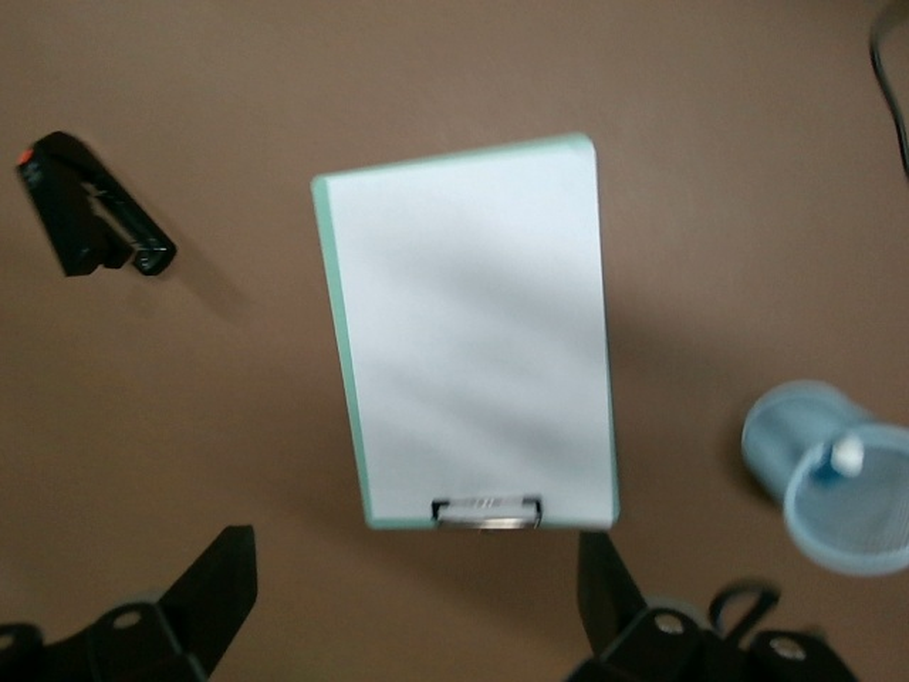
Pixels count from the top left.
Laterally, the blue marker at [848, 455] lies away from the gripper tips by 23.1 cm to the right.
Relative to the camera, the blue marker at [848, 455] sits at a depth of 30.4 cm.
